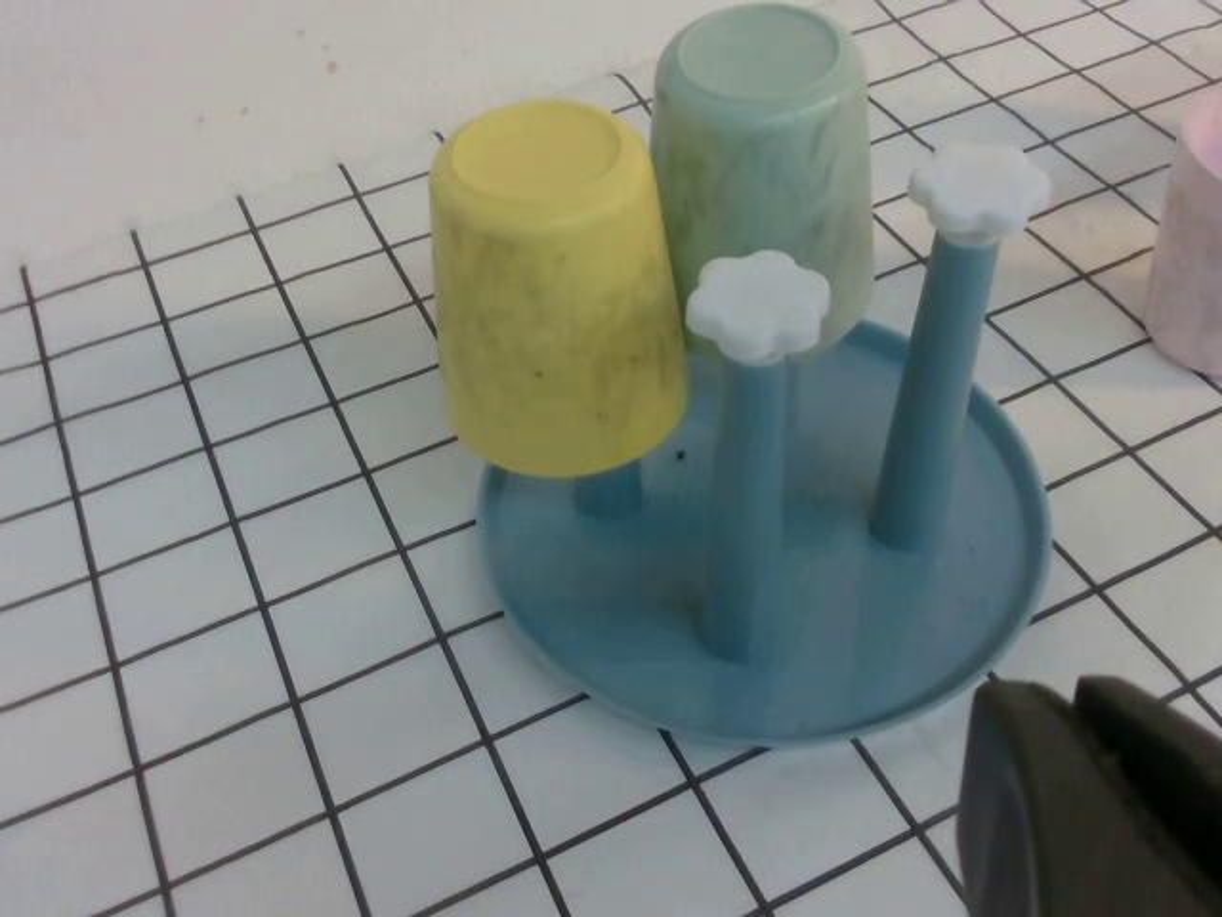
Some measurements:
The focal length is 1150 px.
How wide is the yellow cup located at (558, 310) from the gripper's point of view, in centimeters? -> Roughly 6.6 cm.
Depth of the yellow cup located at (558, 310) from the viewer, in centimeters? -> Looks like 30.4 cm.
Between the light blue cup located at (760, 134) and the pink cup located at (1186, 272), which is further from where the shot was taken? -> Looks like the pink cup.
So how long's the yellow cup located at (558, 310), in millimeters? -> My estimate is 106 mm.
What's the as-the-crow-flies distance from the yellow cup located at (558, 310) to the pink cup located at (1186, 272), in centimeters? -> Roughly 24.6 cm in a straight line.
